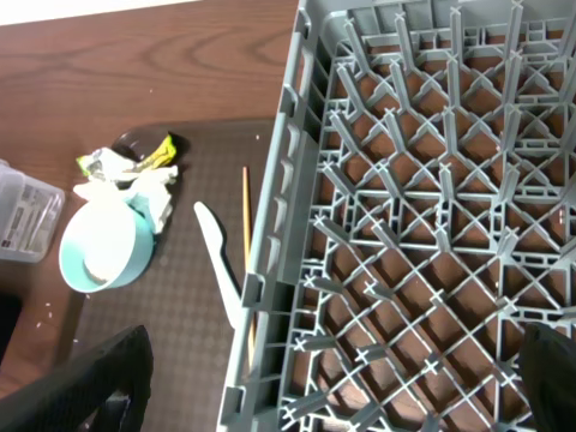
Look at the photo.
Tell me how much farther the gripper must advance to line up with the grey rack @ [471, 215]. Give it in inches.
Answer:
Approx. 10.7 inches.
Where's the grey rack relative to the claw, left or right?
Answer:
right
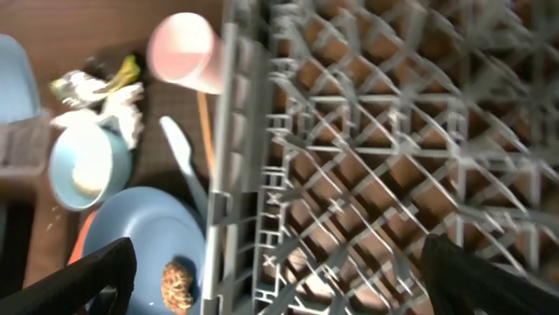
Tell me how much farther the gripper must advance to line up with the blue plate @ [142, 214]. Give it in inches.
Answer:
Approx. 9.5 inches.
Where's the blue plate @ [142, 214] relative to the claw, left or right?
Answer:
left
